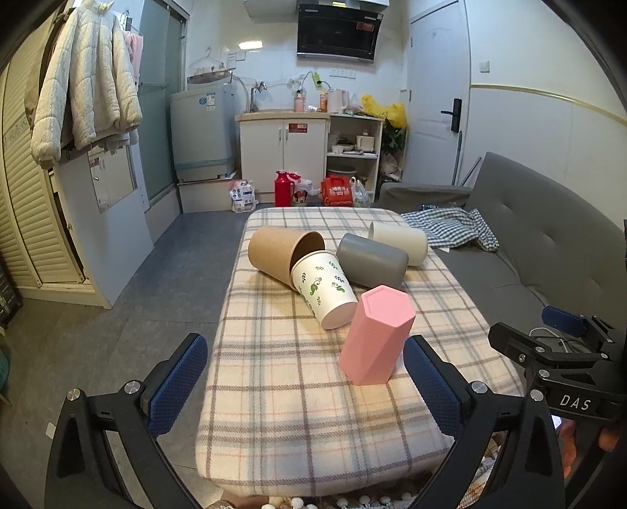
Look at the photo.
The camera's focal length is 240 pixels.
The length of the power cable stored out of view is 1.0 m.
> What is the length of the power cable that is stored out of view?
The power cable is 1.0 m long.
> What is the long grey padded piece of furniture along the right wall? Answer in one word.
Sofa
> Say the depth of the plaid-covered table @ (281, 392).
22.5 cm
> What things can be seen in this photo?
There are several cups on a plaid-covered table, a grey sofa, a puffy white jacket, a washing machine, kitchen cabinets, a white door and black gripper arms with blue pads.
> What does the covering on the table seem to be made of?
Woven fabric
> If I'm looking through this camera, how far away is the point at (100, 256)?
87.5 cm
